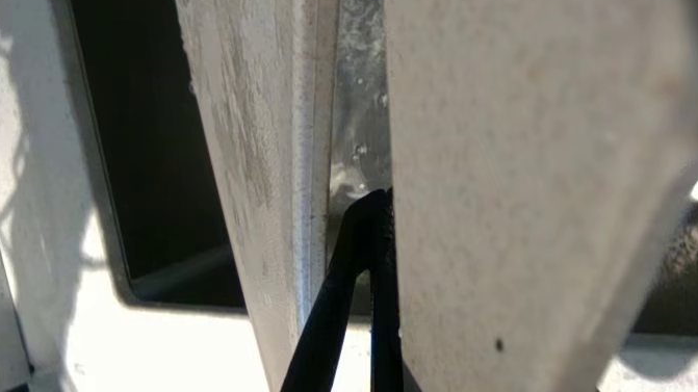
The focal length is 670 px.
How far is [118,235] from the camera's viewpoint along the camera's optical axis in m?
0.51

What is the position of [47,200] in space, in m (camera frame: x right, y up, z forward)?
(-0.239, -0.004, 0.530)

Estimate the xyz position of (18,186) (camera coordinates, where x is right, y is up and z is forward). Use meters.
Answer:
(-0.272, 0.007, 0.551)

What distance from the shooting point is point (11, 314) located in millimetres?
596

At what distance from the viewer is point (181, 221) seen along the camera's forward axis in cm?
55.0

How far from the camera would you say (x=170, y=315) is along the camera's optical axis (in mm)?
466

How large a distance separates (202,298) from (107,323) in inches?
4.06

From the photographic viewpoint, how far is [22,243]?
0.57 meters

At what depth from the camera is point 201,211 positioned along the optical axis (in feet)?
1.86

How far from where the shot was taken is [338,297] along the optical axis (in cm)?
11.0

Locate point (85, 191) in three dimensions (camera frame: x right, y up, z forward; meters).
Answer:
(-0.196, 0.003, 0.499)

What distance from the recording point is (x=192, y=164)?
22.20 inches

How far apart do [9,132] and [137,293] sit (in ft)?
0.57

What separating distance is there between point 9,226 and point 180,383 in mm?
226

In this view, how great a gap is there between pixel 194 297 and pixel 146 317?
0.135ft

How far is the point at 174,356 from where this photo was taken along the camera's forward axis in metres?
0.47
